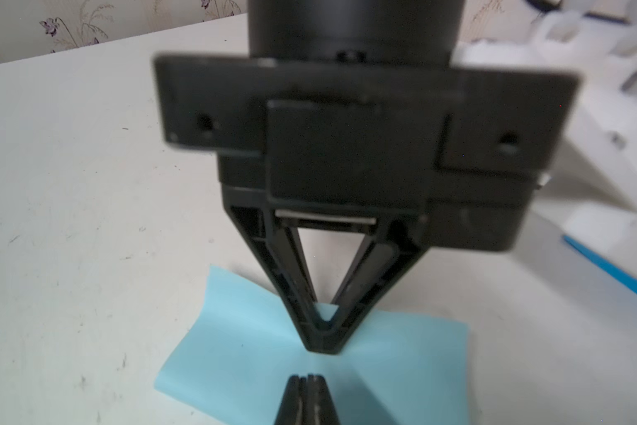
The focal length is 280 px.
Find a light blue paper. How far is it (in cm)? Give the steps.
Pixel: (396, 377)
Endpoints: (176, 347), (468, 413)
Size in the image = sqrt((468 - 176)**2 + (413 - 347)**2) = 299 px
True size ~ 12.8 cm
Depth = focal length * true size / size in the image = 280 * 12.8 / 299 = 12.0 cm
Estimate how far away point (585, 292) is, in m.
0.147
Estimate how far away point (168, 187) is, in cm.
19.9
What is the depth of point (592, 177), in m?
0.075
